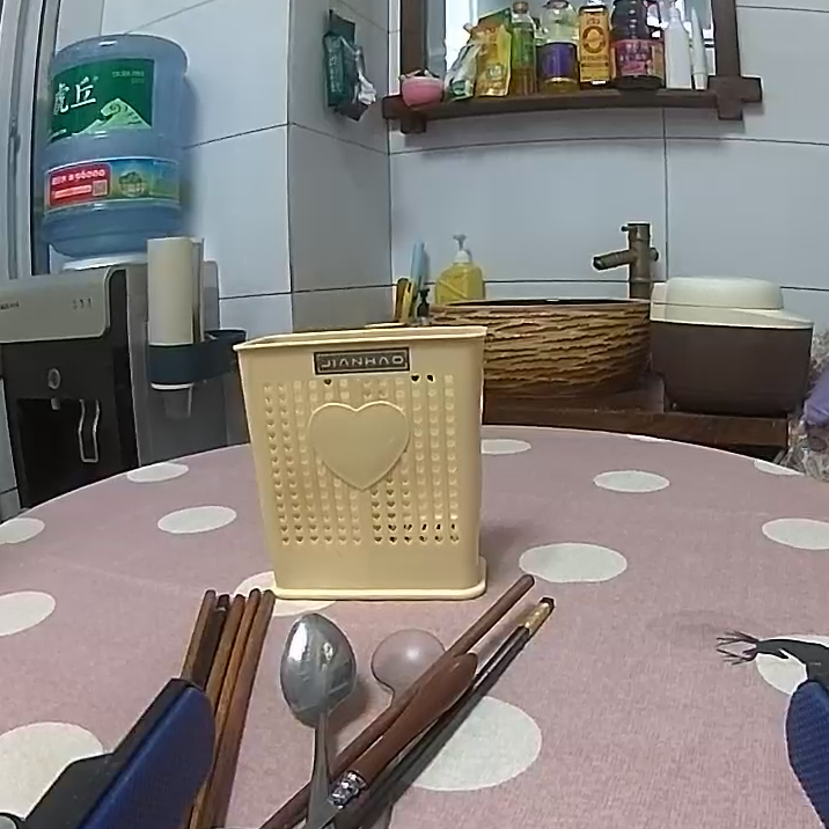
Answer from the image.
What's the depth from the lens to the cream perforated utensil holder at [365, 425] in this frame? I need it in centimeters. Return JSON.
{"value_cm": 38.9}

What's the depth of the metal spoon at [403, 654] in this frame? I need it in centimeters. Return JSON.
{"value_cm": 32.9}

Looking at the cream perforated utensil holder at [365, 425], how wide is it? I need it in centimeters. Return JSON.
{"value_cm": 13.2}

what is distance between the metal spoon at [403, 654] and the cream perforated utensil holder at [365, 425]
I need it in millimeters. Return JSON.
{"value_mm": 131}

